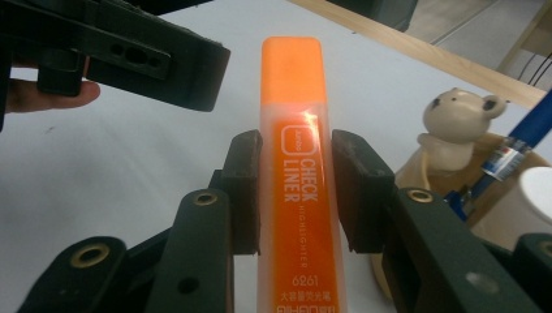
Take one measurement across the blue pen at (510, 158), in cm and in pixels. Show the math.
True size: about 1.1 cm
Opposite edges: (499, 147), (517, 165)
Apparent size = sqrt((517 - 499)^2 + (165 - 147)^2) = 25 px
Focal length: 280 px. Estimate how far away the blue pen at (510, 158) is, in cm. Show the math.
Distance = focal length * true size / apparent size = 280 * 1.1 / 25 = 12.3 cm
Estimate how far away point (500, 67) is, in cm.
128.2
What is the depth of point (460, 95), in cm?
12.2
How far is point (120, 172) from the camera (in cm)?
21.1
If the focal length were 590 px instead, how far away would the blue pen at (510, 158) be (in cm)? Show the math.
Distance = focal length * true size / apparent size = 590 * 1.1 / 25 = 26.0 cm
